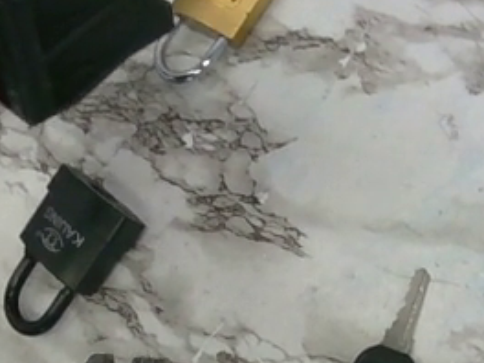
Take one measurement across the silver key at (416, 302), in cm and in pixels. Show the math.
Real size ≈ 3.4 cm
Edge pixels: (393, 349), (430, 277)
Apparent size = √((430 − 393)² + (349 − 277)²) = 81 px
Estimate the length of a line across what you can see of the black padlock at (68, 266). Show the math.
Real size ≈ 5.2 cm
Edge pixels: (23, 231), (98, 289)
Apparent size = √((98 − 23)² + (289 − 231)²) = 95 px
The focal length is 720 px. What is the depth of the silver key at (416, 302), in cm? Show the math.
Distance = focal length × real size / apparent size = 720 × 3.4 / 81 = 30.2 cm
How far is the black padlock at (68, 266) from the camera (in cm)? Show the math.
Distance = focal length × real size / apparent size = 720 × 5.2 / 95 = 39.4 cm
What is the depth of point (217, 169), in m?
0.362
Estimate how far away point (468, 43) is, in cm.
31.5
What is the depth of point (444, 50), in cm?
32.0
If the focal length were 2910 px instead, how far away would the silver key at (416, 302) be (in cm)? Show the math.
Distance = focal length × real size / apparent size = 2910 × 3.4 / 81 = 122.1 cm
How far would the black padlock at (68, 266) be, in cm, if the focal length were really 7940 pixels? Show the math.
Distance = focal length × real size / apparent size = 7940 × 5.2 / 95 = 434.6 cm
